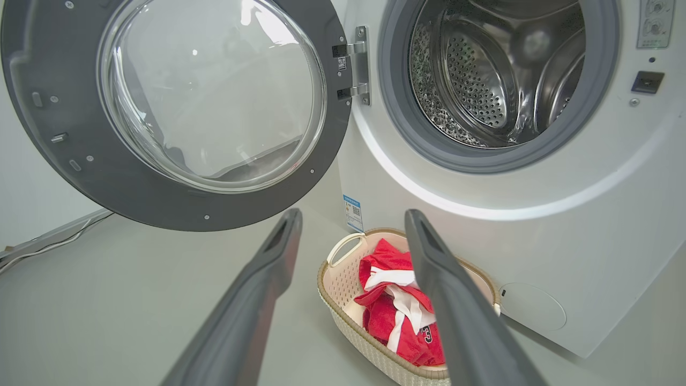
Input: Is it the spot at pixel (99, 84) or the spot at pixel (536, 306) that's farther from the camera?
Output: spot at pixel (536, 306)
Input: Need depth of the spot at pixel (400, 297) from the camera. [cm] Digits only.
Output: 44.2
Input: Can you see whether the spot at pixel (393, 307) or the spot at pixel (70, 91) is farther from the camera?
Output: spot at pixel (393, 307)
